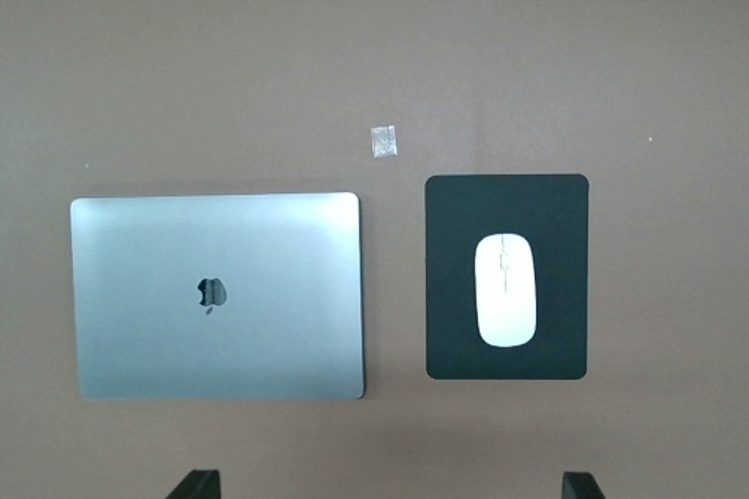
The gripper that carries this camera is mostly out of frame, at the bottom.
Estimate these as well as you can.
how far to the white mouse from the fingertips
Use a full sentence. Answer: From the fingertips, the distance to the white mouse comes to 423 millimeters.
